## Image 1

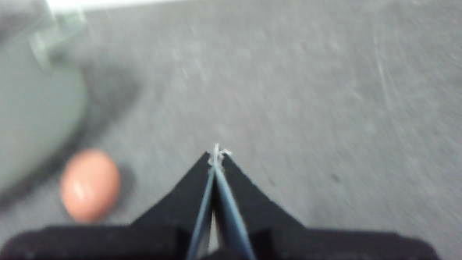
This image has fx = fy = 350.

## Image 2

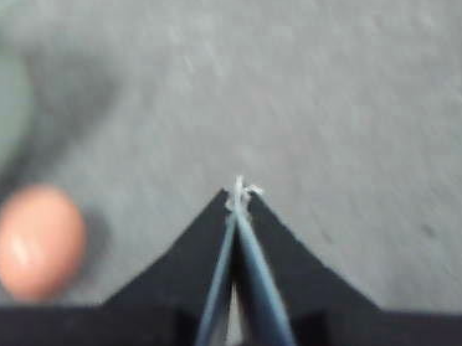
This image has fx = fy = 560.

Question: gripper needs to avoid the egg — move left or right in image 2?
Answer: right

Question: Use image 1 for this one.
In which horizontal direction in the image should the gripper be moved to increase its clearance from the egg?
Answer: right

